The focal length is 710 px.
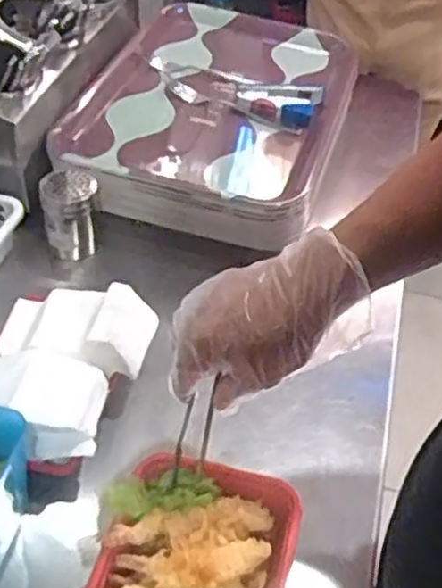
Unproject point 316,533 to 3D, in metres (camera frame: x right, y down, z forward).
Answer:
(0.083, 0.203, 0.625)

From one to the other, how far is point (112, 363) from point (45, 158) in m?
0.28

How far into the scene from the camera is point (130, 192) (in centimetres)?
81.7

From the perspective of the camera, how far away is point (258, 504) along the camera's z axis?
608mm

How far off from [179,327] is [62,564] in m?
0.23

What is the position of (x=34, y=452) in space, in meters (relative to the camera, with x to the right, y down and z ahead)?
(-0.149, 0.126, 0.609)

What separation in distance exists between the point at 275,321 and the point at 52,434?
224mm

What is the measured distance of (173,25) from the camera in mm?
1073

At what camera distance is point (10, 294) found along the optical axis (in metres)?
0.85

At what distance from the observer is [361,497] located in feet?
2.11

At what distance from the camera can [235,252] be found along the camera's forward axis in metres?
0.88

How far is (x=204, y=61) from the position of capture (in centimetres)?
101.4

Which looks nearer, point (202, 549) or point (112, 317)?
point (202, 549)

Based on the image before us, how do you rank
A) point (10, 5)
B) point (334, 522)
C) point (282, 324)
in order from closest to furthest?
point (282, 324) → point (334, 522) → point (10, 5)

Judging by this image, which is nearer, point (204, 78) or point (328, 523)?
point (328, 523)

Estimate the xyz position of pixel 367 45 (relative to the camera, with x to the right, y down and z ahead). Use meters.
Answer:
(0.282, -0.481, 1.322)

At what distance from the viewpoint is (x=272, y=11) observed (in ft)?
6.11

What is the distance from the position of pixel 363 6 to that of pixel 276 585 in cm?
108.1

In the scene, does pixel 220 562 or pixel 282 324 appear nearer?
pixel 282 324

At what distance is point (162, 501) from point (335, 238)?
0.848 feet

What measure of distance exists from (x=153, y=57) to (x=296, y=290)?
0.61 m

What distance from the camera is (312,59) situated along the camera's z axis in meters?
1.07

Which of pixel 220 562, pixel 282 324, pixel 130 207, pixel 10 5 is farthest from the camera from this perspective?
pixel 10 5
